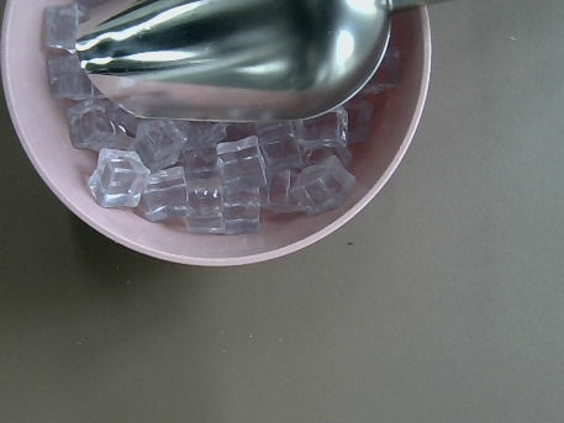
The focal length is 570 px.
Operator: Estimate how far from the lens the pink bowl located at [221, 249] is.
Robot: The depth of the pink bowl located at [221, 249] is 27.9 cm.
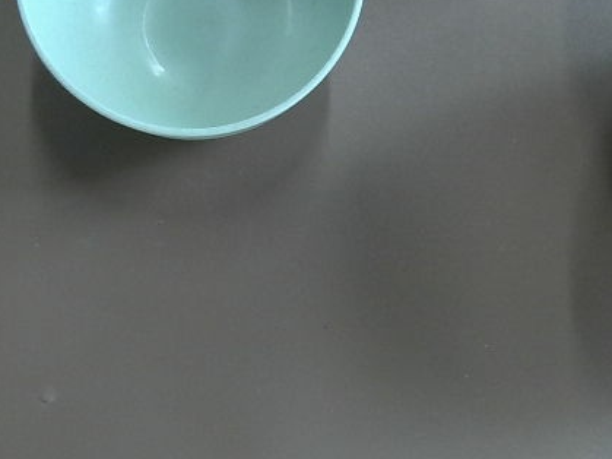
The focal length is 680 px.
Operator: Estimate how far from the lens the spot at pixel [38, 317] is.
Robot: The depth of the spot at pixel [38, 317] is 29.2 cm.
